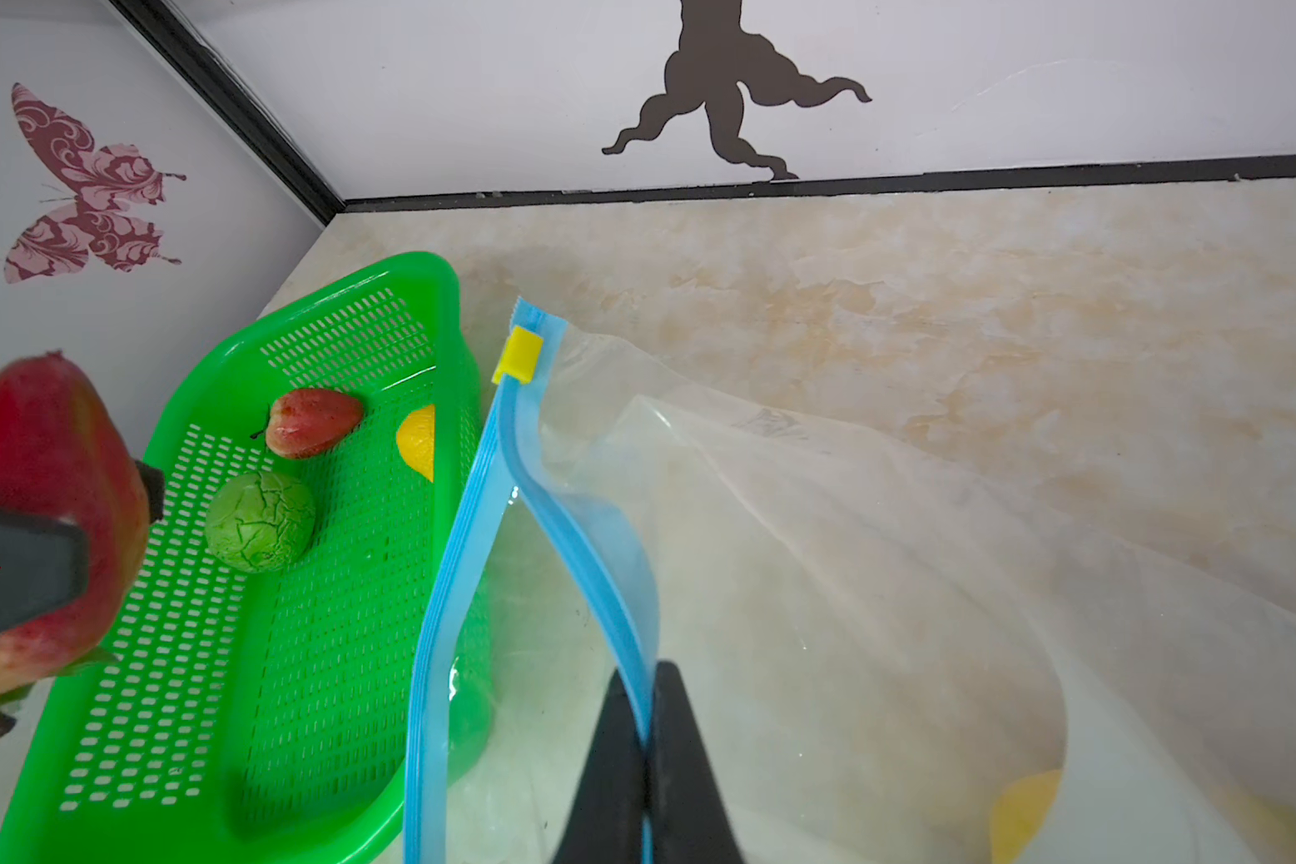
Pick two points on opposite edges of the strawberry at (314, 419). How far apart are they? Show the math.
Physical span ~ 5.5 cm
Edge pixels: (314, 388), (314, 455)
Span in the image = 455 - 388 = 67 px
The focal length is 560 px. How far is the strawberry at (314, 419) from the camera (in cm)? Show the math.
Distance from the camera = focal length * physical span / span in the image = 560 * 5.5 / 67 = 46.0 cm
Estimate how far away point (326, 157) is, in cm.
72.9
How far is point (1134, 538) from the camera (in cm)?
27.5
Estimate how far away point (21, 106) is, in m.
0.536
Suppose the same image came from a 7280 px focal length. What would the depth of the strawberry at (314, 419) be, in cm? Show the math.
Distance from the camera = focal length * physical span / span in the image = 7280 * 5.5 / 67 = 597.6 cm
